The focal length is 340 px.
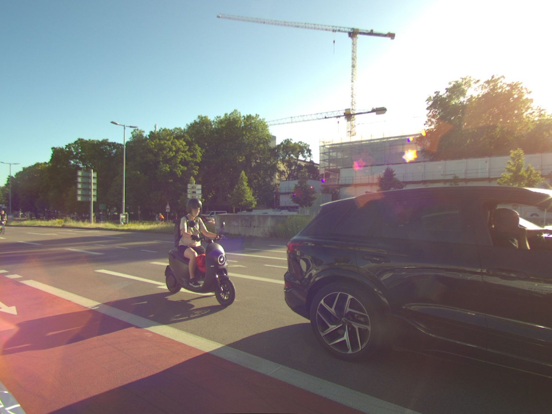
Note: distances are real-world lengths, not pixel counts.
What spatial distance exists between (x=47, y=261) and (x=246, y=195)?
3071cm

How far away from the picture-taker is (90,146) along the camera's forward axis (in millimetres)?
73069

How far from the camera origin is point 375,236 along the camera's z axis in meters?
3.38

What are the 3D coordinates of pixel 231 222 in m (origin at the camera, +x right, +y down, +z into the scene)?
(-2.38, 0.78, 17.97)

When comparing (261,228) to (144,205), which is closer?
(261,228)

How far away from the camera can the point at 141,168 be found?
71737mm

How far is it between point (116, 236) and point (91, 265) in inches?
480

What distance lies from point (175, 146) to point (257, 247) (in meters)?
53.2

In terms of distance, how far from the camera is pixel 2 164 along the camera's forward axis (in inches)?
1814

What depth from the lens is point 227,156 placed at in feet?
240

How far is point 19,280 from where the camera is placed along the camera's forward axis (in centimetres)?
735

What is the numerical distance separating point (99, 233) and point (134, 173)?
34979 mm

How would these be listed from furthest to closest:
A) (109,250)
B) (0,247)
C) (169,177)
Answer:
(169,177), (0,247), (109,250)

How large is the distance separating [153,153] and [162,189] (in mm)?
6750

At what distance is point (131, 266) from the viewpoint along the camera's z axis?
939cm

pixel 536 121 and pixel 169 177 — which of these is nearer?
pixel 536 121

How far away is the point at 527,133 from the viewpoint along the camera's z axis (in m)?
54.4

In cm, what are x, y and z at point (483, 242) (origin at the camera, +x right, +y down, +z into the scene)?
(160, 26, 277)

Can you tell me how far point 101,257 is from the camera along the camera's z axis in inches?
430

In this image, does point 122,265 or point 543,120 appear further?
point 543,120

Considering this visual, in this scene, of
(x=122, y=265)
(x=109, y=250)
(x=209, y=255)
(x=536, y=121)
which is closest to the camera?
(x=209, y=255)

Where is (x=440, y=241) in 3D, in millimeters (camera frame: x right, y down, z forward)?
(1417, 292, 3068)

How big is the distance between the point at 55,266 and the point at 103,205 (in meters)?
61.3
